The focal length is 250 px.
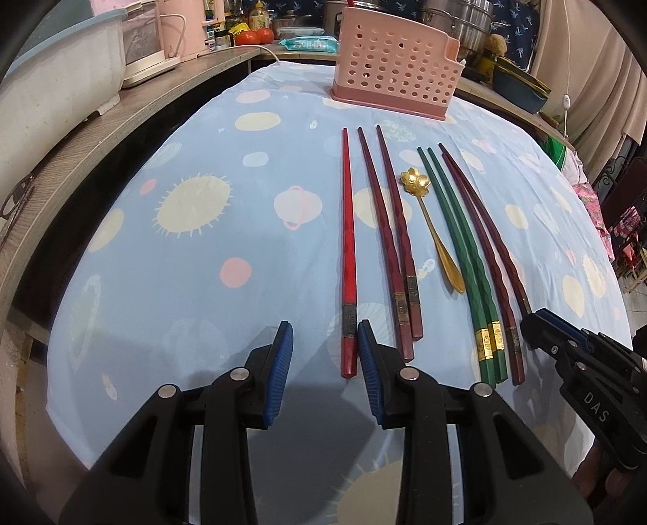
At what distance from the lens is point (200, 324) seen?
122 mm

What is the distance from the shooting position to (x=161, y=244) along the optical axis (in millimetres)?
147

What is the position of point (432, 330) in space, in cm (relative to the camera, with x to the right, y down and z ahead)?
(6.3, 4.0, 13.2)

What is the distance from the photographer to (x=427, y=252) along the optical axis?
162 millimetres

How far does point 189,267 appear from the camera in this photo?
0.459ft

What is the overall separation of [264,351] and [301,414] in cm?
4.0

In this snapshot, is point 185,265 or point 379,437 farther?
point 185,265

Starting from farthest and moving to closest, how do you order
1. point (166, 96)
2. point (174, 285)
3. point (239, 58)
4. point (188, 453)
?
point (239, 58) > point (166, 96) > point (174, 285) > point (188, 453)

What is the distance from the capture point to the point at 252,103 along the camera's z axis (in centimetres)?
27.1

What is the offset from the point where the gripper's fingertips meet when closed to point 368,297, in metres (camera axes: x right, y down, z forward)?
(0.026, -0.014, 0.010)

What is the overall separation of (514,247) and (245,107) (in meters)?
0.341

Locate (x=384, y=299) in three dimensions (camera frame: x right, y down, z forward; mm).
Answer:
(35, 22, 141)

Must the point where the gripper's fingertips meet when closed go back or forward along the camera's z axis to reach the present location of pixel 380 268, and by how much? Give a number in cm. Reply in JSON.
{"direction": "forward", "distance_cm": 2.1}

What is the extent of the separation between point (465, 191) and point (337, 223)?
137 mm

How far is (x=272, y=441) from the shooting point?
0.308 feet

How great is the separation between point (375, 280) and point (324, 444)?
97mm

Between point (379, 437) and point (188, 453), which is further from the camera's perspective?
point (379, 437)

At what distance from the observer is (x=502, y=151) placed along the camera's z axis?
28.7cm

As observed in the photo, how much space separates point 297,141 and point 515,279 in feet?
0.758

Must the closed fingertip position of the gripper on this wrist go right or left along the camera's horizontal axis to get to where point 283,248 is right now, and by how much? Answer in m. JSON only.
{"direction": "left", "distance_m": 0.025}

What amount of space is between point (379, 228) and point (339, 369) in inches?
3.87

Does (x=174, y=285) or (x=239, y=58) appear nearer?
(x=174, y=285)

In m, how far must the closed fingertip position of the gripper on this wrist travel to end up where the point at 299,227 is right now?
0.068

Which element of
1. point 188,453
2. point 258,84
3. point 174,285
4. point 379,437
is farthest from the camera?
point 258,84

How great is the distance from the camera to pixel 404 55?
22.9 centimetres

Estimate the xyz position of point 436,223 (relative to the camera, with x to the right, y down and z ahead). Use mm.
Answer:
(87, -30, 179)

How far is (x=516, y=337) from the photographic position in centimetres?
12.6
